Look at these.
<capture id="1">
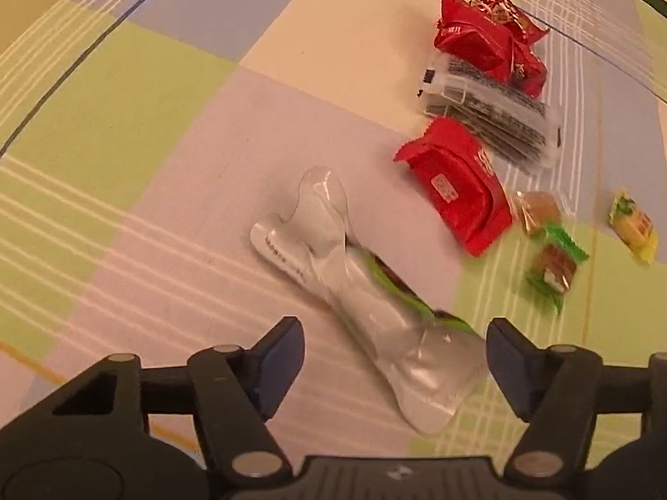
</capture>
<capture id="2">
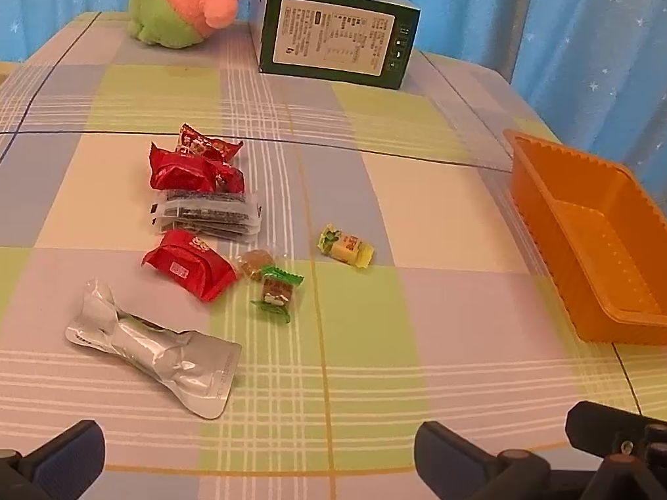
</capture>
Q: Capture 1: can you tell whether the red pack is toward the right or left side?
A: right
